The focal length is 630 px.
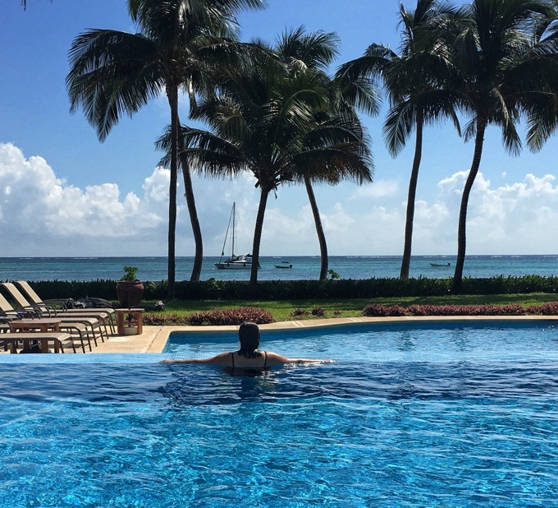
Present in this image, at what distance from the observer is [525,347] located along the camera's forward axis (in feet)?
42.0

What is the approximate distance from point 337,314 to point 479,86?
11.0 metres

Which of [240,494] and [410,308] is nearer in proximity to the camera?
[240,494]

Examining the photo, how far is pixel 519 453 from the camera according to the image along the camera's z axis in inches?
254

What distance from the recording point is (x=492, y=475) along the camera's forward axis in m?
5.86

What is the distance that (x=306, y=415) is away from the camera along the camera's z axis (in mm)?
7669

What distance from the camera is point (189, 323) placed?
15170 mm

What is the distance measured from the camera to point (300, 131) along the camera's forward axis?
858 inches

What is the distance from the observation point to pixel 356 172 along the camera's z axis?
2394 cm

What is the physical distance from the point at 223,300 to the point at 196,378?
12.8 m

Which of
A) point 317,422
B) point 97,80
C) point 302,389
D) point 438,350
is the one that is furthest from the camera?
point 97,80

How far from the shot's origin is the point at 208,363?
967 centimetres

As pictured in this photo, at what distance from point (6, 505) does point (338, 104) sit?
24611 mm

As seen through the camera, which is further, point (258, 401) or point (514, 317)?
point (514, 317)

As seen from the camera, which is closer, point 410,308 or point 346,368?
point 346,368

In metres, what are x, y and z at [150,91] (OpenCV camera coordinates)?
(-4.62, -5.83, 22.73)

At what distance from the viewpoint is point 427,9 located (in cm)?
2712

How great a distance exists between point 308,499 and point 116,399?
3736 millimetres

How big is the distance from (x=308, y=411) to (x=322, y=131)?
54.0 feet

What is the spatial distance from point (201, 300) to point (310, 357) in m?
11.2

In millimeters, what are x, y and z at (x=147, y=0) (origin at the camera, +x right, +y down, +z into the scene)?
(-4345, -8346, 20863)

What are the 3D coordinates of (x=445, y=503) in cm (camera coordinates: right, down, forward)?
(139, 208, 530)

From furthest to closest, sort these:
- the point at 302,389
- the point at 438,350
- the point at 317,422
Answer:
1. the point at 438,350
2. the point at 302,389
3. the point at 317,422
